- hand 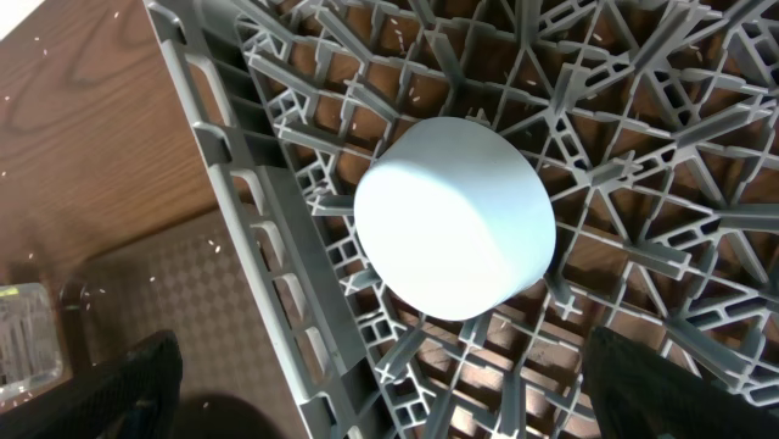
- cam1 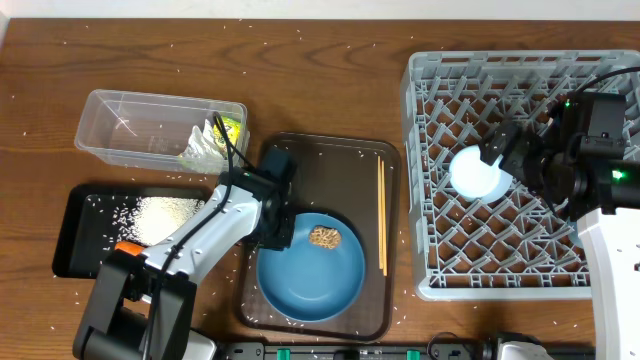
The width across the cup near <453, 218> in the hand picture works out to 10.5 cm.
